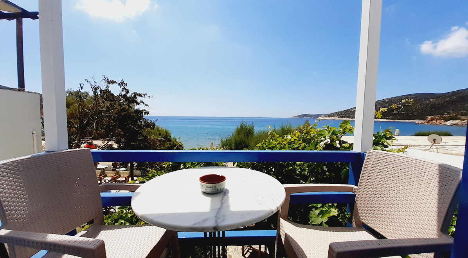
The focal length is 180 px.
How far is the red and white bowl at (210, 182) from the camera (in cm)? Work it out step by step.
Edges: (199, 183), (225, 183)
Physical size ≈ 13.2 cm
Size in pixels = 225 - 199 = 26 px
Distance = focal length · physical size / size in pixels = 180 · 13.2 / 26 = 91.4 cm
